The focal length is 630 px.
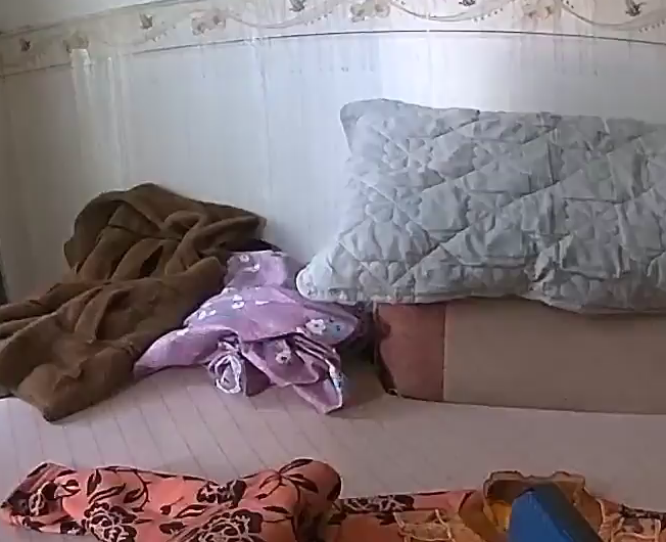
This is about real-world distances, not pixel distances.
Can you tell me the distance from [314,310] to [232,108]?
498 mm

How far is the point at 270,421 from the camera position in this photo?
794 millimetres

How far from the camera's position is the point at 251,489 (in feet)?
1.774

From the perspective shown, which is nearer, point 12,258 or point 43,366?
point 43,366

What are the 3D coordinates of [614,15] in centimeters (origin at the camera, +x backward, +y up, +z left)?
(-95.8, 44.5, -50.6)

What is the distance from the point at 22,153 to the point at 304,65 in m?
0.668

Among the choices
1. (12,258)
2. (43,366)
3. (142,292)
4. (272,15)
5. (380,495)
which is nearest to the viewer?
(380,495)

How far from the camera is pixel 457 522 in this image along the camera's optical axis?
595 millimetres

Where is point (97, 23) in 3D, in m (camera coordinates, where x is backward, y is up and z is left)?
(-1.138, 0.512, 0.461)

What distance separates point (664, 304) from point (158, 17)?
100.6cm

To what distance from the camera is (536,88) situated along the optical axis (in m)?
1.025

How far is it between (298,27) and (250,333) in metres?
0.589

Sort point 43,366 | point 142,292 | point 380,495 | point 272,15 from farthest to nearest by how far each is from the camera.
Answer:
1. point 272,15
2. point 142,292
3. point 43,366
4. point 380,495

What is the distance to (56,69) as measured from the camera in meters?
1.184

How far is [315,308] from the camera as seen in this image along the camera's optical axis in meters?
0.849

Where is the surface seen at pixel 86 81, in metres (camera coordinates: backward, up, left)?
(-1.181, 0.400, 0.498)

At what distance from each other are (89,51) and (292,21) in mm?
431

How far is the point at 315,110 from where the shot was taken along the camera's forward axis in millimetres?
1118

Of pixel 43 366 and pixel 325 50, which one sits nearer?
pixel 43 366

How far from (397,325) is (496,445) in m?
0.237

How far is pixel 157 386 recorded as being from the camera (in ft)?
2.826

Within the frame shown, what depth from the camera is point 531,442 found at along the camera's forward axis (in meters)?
0.754
